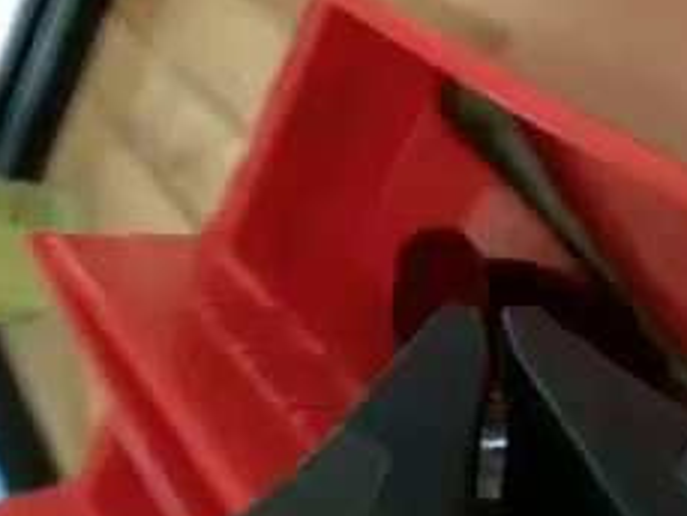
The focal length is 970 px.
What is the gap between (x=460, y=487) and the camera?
6.6 cm

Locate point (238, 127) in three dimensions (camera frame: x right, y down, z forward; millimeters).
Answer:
(-42, -53, 396)

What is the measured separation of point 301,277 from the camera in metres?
0.303

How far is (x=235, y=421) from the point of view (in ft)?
0.682

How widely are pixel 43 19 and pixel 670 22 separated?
39.2cm

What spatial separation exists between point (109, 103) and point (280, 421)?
31.6cm

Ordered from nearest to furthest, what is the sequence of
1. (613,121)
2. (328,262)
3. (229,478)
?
(229,478) → (613,121) → (328,262)

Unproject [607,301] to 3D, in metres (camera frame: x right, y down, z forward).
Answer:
(0.067, 0.011, 0.243)

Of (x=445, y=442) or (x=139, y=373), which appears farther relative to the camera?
(x=139, y=373)

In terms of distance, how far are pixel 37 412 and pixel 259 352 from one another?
28.7cm

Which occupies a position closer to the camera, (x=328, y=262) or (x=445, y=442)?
(x=445, y=442)

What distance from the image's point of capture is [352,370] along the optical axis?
0.253 meters

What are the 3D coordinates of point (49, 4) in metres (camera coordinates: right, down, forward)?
(-0.160, -0.139, 0.532)

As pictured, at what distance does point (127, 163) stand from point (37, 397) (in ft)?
0.419

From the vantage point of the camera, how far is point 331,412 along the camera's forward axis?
0.225 metres

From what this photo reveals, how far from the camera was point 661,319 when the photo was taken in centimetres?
23.5

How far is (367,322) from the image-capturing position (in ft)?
0.949

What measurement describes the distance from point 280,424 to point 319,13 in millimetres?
125

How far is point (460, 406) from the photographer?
78 millimetres

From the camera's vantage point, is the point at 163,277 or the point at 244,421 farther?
the point at 163,277

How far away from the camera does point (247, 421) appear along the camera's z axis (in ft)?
0.687

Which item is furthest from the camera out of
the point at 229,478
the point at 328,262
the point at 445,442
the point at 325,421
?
the point at 328,262
